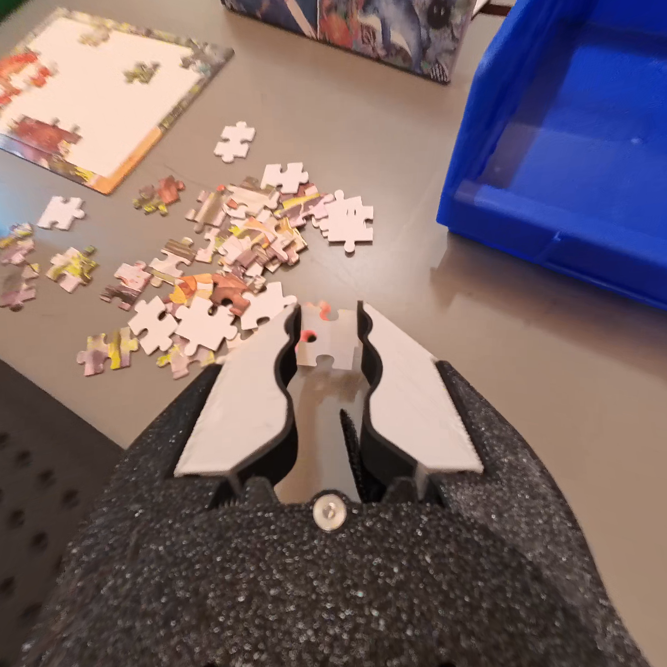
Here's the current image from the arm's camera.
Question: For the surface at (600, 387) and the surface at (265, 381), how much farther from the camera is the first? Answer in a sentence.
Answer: Depth difference is 7.9 centimetres.

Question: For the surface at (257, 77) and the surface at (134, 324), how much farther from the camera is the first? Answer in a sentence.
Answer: Depth difference is 7.9 centimetres.

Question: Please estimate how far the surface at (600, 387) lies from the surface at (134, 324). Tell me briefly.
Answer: Looks like 31.4 centimetres.

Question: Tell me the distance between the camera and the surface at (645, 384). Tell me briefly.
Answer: 16.2 centimetres or so.

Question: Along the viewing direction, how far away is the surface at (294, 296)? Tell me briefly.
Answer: Roughly 20.7 centimetres from the viewpoint.

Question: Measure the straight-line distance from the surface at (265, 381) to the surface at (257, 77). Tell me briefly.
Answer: Estimated: 35.4 centimetres.

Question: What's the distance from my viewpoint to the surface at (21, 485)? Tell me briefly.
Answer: 16.4 centimetres or so.

